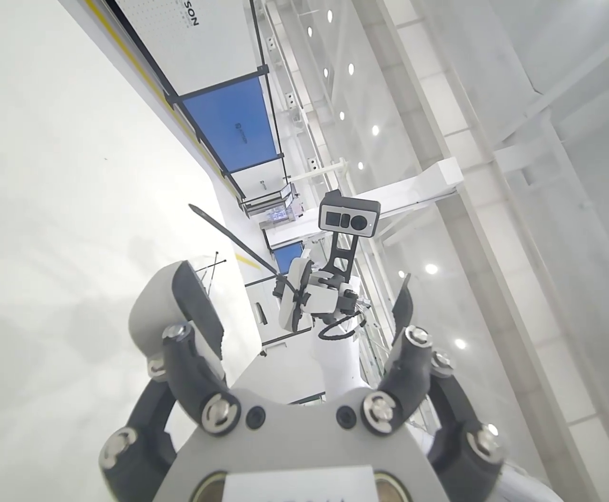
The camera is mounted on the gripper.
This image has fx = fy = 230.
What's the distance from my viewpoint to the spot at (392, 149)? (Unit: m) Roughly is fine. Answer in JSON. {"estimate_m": 4.83}
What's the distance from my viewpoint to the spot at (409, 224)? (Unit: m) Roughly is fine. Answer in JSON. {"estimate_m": 5.23}
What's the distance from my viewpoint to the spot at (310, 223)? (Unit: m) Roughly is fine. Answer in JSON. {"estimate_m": 4.45}
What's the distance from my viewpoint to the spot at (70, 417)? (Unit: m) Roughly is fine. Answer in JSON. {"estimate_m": 0.15}
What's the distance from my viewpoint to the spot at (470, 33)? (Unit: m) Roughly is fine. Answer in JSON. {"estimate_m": 3.49}
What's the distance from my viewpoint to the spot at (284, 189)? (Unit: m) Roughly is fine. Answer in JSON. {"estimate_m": 3.63}
